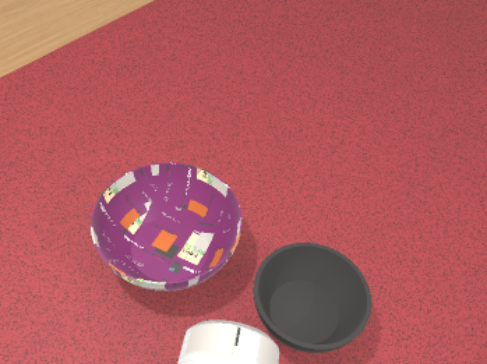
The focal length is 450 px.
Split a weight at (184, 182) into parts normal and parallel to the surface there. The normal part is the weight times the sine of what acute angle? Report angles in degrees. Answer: 22°.
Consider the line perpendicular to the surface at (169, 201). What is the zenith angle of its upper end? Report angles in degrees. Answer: 49°.
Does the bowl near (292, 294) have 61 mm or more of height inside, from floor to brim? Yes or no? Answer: No.
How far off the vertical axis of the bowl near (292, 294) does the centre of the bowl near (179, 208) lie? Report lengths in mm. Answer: 125 mm.
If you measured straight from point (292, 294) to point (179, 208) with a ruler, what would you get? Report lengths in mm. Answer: 129 mm.
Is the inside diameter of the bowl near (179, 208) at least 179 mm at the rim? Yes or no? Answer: No.
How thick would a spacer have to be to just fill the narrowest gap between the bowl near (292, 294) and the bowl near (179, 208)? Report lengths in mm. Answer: 23 mm.
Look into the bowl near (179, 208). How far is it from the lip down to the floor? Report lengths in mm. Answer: 45 mm.
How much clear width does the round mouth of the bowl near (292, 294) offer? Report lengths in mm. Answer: 80 mm.
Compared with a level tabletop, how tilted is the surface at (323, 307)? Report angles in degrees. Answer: 0°.
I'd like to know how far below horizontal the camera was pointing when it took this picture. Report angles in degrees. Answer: 48°.
